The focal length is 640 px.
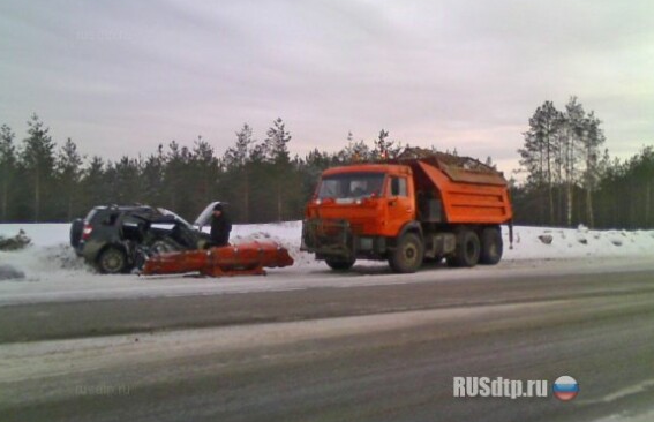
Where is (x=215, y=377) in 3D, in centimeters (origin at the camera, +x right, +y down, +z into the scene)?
(-102, 152, 587)

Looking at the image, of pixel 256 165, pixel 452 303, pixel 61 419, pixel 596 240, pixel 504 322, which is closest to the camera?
pixel 61 419

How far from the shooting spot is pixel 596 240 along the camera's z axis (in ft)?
102

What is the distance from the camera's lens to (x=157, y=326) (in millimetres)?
8060

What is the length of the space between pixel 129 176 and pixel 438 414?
5781 centimetres

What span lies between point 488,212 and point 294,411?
17178 millimetres

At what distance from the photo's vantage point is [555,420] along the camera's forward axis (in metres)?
5.11

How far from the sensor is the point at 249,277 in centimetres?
1523

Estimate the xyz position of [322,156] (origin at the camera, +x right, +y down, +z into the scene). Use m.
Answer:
(-0.51, -6.13, 71.96)

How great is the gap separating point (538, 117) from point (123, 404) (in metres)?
64.5

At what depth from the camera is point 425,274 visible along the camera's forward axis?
16669 millimetres

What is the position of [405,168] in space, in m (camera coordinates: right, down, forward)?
(2.19, -1.18, 17.92)

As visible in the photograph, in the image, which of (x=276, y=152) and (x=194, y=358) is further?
(x=276, y=152)

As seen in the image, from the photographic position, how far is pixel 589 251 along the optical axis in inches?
1108

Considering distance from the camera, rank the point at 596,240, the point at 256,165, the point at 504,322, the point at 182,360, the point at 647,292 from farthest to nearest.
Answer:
the point at 256,165, the point at 596,240, the point at 647,292, the point at 504,322, the point at 182,360

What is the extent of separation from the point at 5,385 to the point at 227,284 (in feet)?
25.4

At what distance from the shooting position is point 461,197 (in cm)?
1974

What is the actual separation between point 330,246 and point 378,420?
39.1ft

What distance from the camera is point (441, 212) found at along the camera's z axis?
18727mm

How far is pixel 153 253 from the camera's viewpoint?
17.0 meters

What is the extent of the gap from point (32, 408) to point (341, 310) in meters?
5.37

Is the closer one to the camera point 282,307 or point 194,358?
point 194,358

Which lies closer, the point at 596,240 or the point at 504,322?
the point at 504,322
